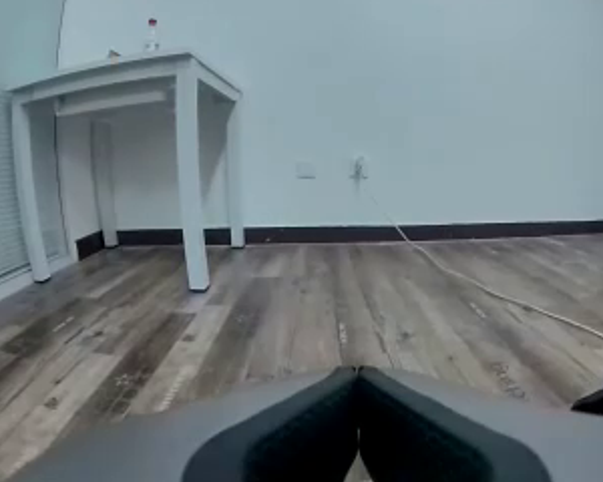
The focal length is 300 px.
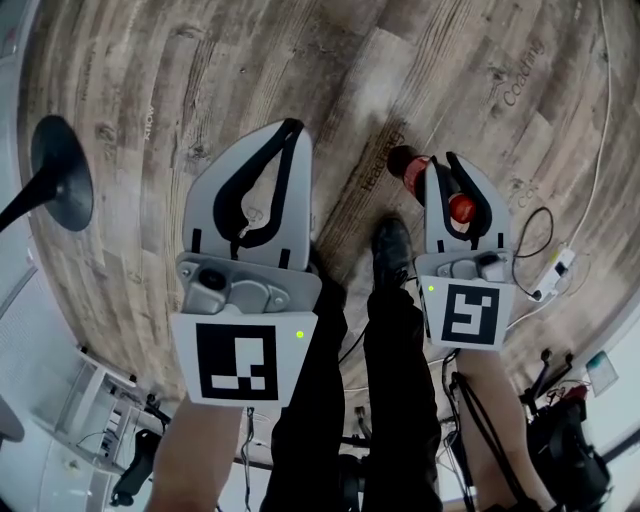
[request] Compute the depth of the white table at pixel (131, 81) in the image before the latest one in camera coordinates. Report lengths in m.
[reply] 0.84
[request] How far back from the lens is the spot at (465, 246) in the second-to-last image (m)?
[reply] 1.36
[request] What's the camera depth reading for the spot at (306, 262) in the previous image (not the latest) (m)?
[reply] 1.25
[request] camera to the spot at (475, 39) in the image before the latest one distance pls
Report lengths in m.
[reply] 1.18
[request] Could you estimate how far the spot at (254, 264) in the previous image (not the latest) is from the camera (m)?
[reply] 1.26
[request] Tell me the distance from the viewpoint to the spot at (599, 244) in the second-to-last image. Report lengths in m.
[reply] 1.21
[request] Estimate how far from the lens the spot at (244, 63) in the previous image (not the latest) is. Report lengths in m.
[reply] 1.30
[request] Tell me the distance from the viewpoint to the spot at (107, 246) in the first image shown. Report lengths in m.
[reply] 1.57
